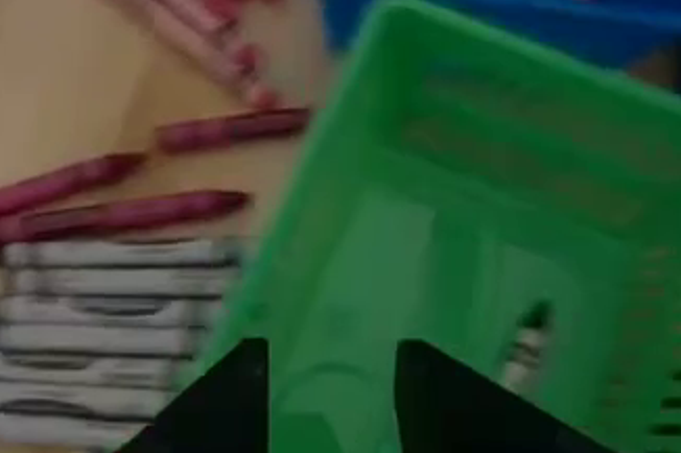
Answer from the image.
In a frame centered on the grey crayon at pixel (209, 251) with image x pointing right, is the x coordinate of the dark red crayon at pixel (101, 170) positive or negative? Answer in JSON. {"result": "negative"}
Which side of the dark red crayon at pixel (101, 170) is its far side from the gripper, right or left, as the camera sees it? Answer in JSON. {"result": "left"}
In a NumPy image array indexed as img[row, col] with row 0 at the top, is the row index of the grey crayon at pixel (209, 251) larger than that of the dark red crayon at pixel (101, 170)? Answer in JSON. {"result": "yes"}
